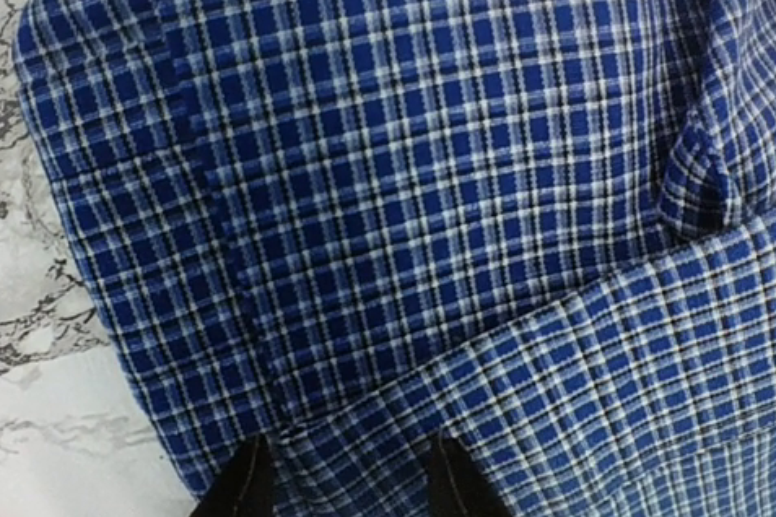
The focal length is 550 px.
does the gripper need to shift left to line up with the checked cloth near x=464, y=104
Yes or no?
No.
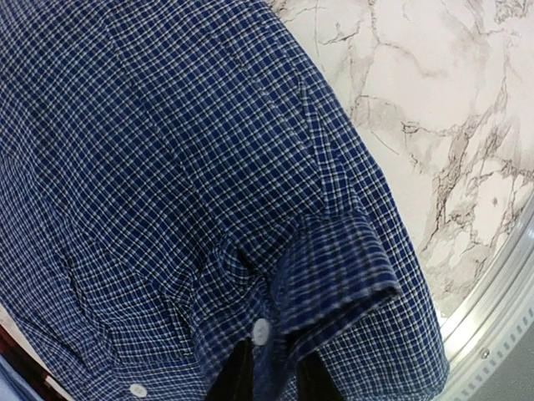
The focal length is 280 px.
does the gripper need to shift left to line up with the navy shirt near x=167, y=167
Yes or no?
Yes.
